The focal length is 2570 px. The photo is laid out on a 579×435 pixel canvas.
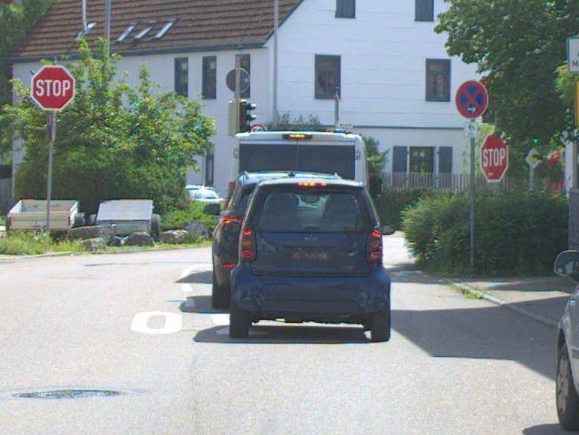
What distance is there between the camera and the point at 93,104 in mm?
51279

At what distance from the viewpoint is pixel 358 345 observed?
2370 cm

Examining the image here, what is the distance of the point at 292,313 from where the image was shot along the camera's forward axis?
24421 mm

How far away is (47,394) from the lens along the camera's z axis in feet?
58.3

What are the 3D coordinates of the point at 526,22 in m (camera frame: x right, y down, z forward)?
(3.73, -3.04, 40.56)

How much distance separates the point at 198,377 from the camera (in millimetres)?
19182

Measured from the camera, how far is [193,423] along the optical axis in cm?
1578

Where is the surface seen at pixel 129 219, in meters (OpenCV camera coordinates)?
(-3.44, 0.03, 55.08)

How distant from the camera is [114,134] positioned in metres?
58.3

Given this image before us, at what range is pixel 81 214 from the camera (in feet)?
181

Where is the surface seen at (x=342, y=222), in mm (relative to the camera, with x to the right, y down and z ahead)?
(498, 44, 24236)

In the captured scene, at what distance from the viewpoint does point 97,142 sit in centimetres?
5859
